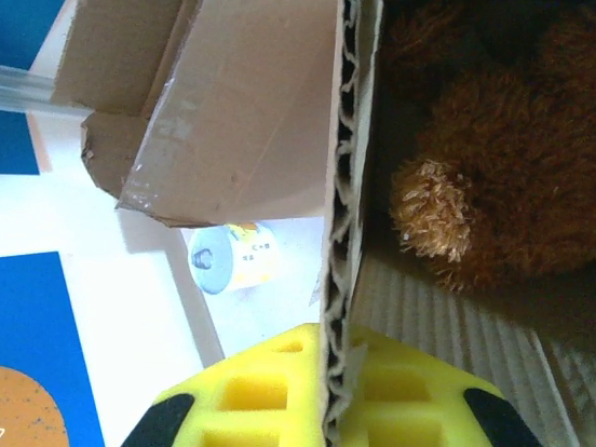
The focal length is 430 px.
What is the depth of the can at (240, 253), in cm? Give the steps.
Actual size ≈ 9.3 cm
Opposite edges: (190, 265), (277, 246)
Size in the image = sqrt((277 - 190)^2 + (265 - 246)^2) = 89 px
Distance from the camera = focal length * actual size / size in the image = 430 * 9.3 / 89 = 44.9 cm
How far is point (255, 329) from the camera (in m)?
0.483
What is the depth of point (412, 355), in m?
0.074
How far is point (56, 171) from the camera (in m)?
0.550
